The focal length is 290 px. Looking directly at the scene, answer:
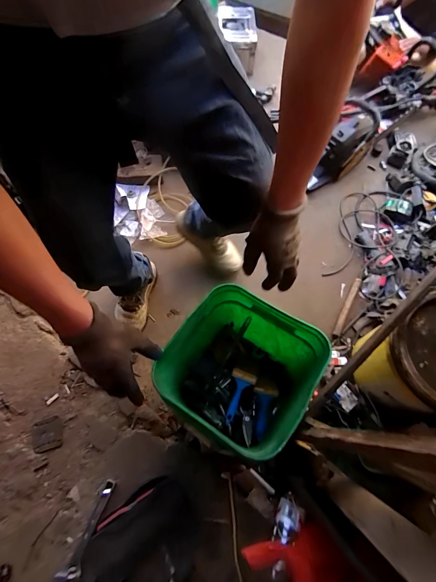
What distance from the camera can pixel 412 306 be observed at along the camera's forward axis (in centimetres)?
62.3

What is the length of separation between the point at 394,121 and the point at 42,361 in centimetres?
172.1

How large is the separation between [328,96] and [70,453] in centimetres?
96.8

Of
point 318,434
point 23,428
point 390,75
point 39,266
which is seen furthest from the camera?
point 390,75

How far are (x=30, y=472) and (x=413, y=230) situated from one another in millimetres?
1468

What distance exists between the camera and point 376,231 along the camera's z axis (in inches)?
44.73

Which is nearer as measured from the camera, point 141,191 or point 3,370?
point 3,370

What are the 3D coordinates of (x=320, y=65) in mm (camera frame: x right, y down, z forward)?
(119, -262, 338)

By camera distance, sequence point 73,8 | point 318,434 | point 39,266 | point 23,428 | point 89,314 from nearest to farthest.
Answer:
1. point 73,8
2. point 39,266
3. point 89,314
4. point 318,434
5. point 23,428

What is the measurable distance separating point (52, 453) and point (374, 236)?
1.291 meters

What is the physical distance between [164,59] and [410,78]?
151.7 cm

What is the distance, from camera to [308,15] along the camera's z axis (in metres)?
0.316

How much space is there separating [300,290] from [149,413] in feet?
2.124

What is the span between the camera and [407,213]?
3.684 ft

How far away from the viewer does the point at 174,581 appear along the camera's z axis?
65.2 cm

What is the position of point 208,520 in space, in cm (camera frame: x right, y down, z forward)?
(-2.4, 58.3, 73.7)

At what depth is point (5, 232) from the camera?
12.59 inches

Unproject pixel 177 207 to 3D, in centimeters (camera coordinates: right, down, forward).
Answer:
(-16.4, -33.8, 118.3)

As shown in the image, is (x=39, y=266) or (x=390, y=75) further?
(x=390, y=75)

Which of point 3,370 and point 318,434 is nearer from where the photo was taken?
point 318,434

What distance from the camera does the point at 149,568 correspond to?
67.3 cm

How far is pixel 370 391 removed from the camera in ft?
2.762

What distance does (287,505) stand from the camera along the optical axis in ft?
2.351
